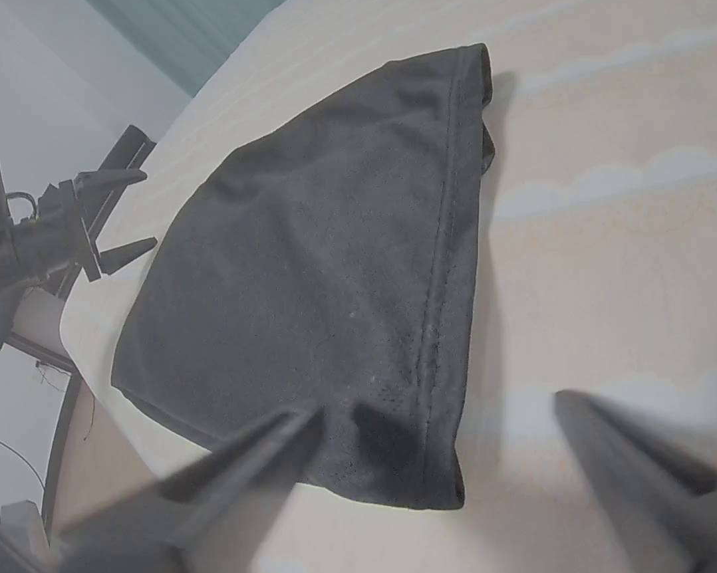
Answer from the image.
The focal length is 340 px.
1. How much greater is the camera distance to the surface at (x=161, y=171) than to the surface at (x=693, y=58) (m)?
0.578 metres
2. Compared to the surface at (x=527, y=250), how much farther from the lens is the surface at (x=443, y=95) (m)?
0.033 metres
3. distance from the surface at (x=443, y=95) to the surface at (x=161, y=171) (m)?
0.701 metres
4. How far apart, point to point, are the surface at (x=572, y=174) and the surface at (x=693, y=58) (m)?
0.085 metres
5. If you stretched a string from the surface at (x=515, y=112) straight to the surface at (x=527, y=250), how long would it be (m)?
0.077 metres
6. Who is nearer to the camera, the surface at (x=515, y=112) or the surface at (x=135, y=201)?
the surface at (x=515, y=112)
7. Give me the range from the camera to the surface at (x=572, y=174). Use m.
0.107 metres
